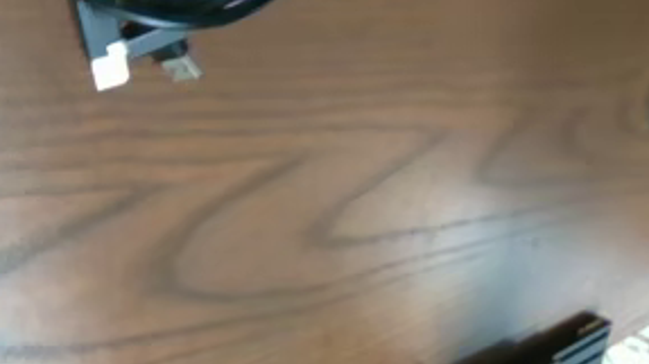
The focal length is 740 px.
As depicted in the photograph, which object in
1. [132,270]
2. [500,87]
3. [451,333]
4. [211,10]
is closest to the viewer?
[211,10]

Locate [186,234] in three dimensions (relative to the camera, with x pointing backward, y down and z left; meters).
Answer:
(-0.330, 0.024, 0.062)

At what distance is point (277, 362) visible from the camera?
0.399 meters

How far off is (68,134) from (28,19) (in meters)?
0.045

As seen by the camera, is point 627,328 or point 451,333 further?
point 627,328

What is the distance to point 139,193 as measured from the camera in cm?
30.7

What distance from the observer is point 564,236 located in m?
0.587

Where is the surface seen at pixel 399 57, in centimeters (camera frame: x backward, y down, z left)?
(-39.0, -6.4, -3.8)

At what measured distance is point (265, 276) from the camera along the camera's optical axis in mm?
373

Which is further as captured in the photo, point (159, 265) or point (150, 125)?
point (159, 265)

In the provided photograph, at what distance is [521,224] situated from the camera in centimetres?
53.4

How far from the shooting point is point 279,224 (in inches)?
14.49

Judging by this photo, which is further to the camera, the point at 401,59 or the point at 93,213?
the point at 401,59

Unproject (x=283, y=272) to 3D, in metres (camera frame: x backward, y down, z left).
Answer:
(-0.381, 0.048, 0.021)

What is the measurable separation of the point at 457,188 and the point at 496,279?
107 millimetres

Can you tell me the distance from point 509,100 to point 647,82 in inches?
7.41

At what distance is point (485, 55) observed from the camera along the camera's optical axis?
0.440 metres

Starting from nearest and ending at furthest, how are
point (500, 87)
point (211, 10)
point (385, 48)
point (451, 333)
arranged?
point (211, 10) → point (385, 48) → point (500, 87) → point (451, 333)

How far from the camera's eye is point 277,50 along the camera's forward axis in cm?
33.3

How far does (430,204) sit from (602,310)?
335 millimetres

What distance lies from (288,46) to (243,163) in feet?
0.186

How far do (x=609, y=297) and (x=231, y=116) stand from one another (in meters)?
0.500

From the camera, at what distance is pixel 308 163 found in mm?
369
